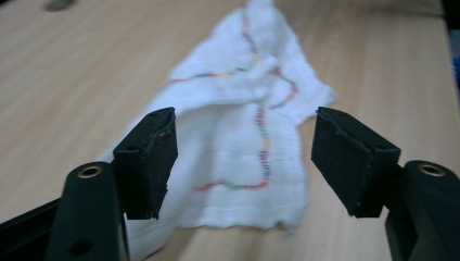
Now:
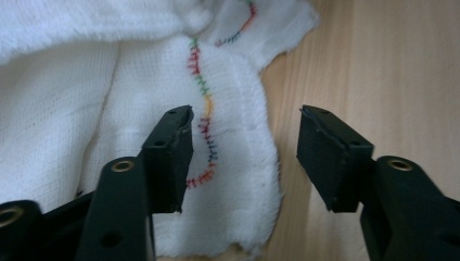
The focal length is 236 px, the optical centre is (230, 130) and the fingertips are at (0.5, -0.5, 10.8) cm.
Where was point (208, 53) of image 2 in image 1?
[266, 114]
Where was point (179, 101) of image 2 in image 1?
[249, 140]
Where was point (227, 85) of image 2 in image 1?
[277, 133]
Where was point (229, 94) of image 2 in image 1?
[278, 138]
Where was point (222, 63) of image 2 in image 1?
[275, 120]
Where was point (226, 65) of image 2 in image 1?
[277, 121]
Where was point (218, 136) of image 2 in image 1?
[271, 162]
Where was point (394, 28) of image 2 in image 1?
[388, 106]
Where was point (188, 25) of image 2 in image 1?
[255, 96]
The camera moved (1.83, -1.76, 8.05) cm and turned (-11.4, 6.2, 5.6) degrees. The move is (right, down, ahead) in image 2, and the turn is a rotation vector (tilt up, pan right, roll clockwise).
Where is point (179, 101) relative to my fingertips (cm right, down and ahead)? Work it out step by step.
Match in image 1: (249, 140)
Lens distortion: small
With the camera's turn undone = (249, 140) rotated by (11.4, -6.2, -5.6) degrees = (222, 92)
Shift in x = 222 - 179 = 43 px
Pixels from centre = 222 - 230 = -8 px
Depth = (focal length * move right - pixels from centre * move ahead) / shift = (236 * 1.83 - (-8) * 8.05) / 43 = (431.88 - (-64.4)) / 43 = 496.28 / 43 = 11.5 cm
Right of the camera = (x - centre x) * depth / focal length = (179 - 230) * 11.5 / 236 = -2.5 cm
Down from the camera = (y - centre y) * depth / focal length = (101 - 130) * 11.5 / 236 = -1.4 cm
From the fingertips = (right, down, depth) - fingertips = (-2.5, -1.4, 11.5) - (0.5, -0.5, 10.8) = (-3.0, -0.9, 0.7) cm
Would the fingertips close on that exact spot? maybe
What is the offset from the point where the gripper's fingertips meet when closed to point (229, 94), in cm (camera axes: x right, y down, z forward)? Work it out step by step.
Match in image 1: (278, 138)
Lens distortion: small
With the camera's turn undone = (278, 138) rotated by (11.4, -6.2, -5.6) degrees = (251, 87)
Shift in x = 251 - 229 = 22 px
Pixels from centre = 251 - 230 = 21 px
Depth = (focal length * move right - pixels from centre * move ahead) / shift = (236 * 1.83 - 21 * 8.05) / 22 = (431.88 - 169.05) / 22 = 262.83 / 22 = 11.9 cm
Right of the camera = (x - centre x) * depth / focal length = (229 - 230) * 11.9 / 236 = -0.1 cm
Down from the camera = (y - centre y) * depth / focal length = (94 - 130) * 11.9 / 236 = -1.8 cm
From the fingertips = (right, down, depth) - fingertips = (-0.1, -1.8, 11.9) - (0.5, -0.5, 10.8) = (-0.6, -1.3, 1.1) cm
Would the fingertips close on that exact spot? no
